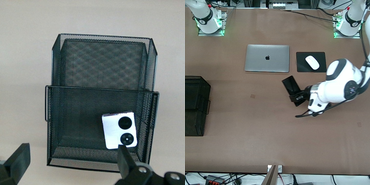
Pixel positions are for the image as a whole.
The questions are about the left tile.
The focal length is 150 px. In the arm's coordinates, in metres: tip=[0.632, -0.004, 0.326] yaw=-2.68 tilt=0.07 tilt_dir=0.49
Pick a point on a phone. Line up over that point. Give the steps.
Phone: at (119, 130)
Where the gripper would land: (87, 99)
Error right in the picture ~ 0.081 m
Error up in the picture ~ -0.052 m
Picture right, in the arm's axes = (cos(yaw), sin(yaw)) = (cos(-2.68), sin(-2.68)) = (-0.895, -0.445)
Picture up, in the arm's axes = (-sin(yaw), cos(yaw)) = (0.445, -0.895)
Move = error right * picture right + error up * picture up = 0.081 * (-0.895, -0.445) + (-0.052) * (0.445, -0.895) = (-0.096, 0.010) m
New position = tip + move = (0.632, -0.004) + (-0.096, 0.010) = (0.536, 0.006) m
Distance to move = sqrt((-0.096)**2 + 0.010**2) = 0.097 m
Already lined up (within 0.02 m)? 0.097 >= 0.02, so no
